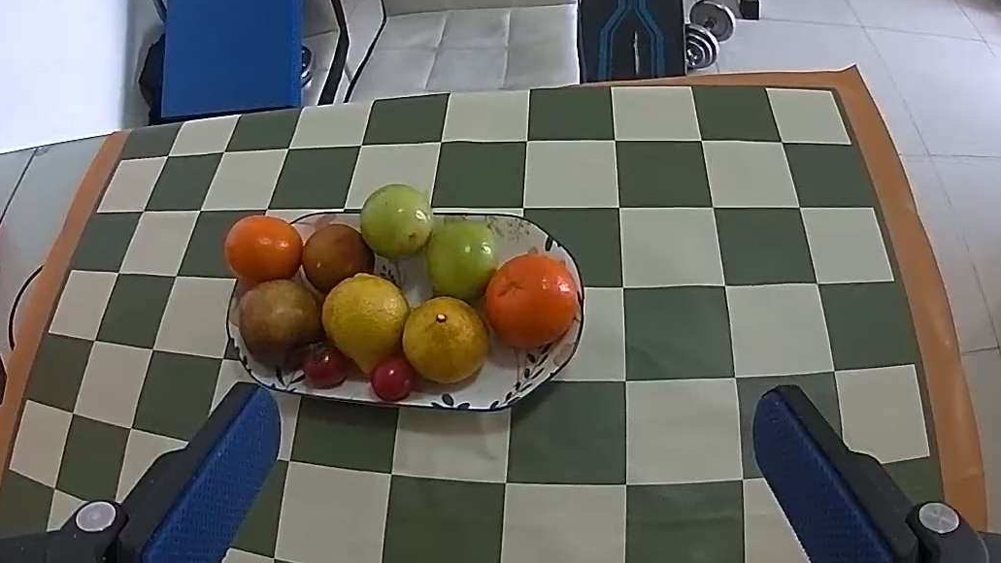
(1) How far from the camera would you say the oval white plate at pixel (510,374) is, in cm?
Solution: ~40.1cm
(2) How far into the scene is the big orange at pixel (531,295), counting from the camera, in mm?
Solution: ~383mm
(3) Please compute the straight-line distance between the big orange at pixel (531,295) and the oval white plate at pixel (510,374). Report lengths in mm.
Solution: ~61mm
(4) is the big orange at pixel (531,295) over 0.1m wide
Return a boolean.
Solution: false
